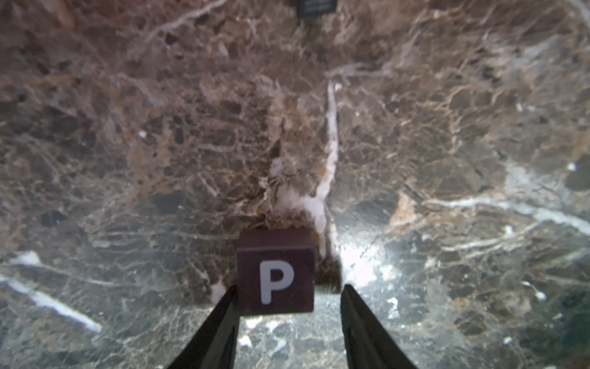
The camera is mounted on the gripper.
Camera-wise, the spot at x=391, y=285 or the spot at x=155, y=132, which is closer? the spot at x=155, y=132
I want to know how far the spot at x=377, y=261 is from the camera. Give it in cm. 9.7 cm
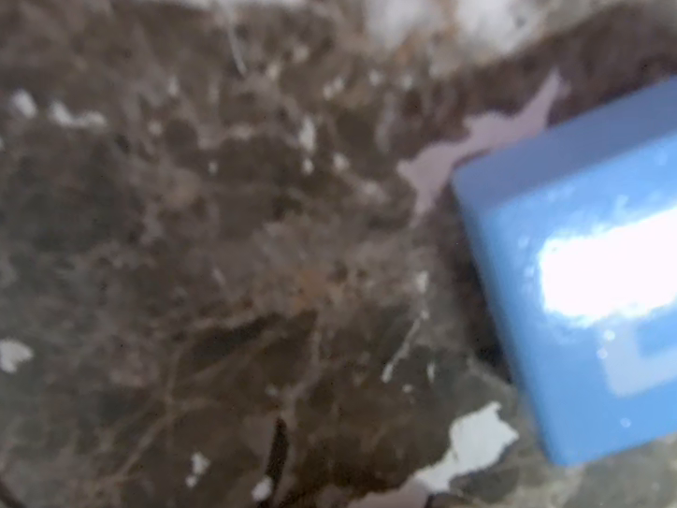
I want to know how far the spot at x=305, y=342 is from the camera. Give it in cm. 7.8 cm
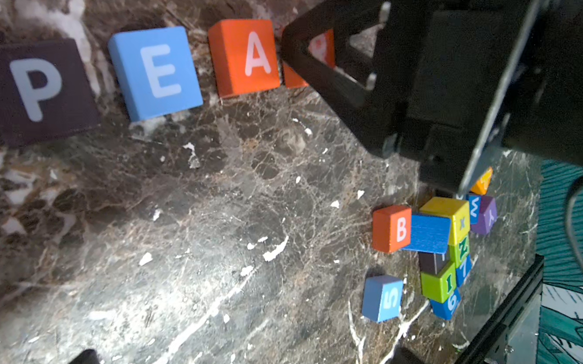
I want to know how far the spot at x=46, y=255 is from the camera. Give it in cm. 10.0 cm
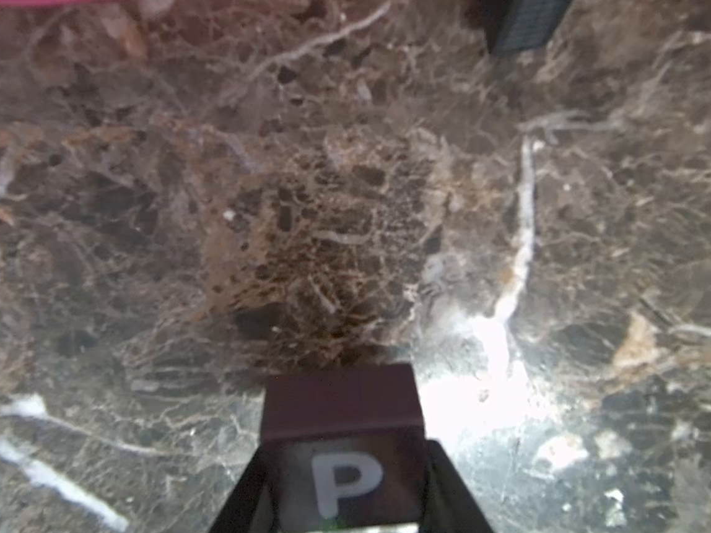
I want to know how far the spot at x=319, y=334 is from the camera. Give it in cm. 10.9 cm
